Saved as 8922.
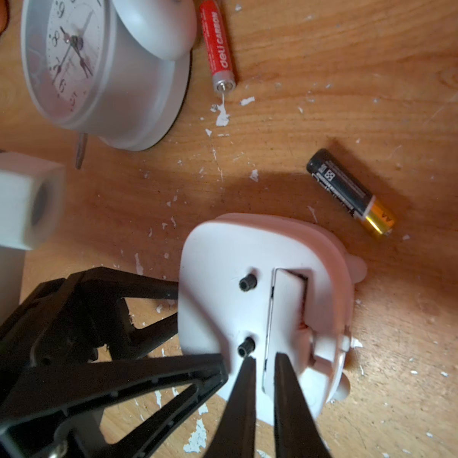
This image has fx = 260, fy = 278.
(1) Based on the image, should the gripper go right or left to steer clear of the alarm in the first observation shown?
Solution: Right.
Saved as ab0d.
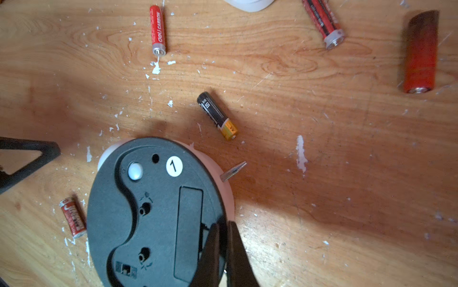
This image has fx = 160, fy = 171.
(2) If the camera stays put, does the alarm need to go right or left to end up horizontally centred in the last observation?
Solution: Right.
